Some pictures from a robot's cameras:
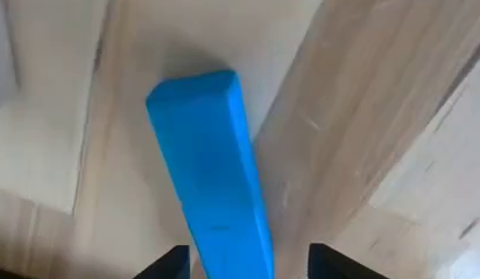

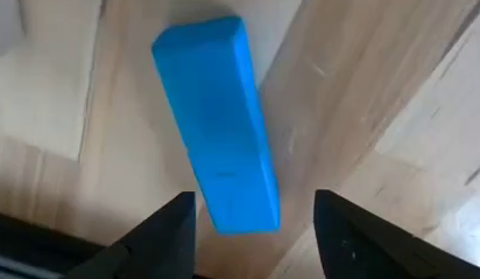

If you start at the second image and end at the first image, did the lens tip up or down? Up
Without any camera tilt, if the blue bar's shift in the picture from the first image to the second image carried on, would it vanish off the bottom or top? Top
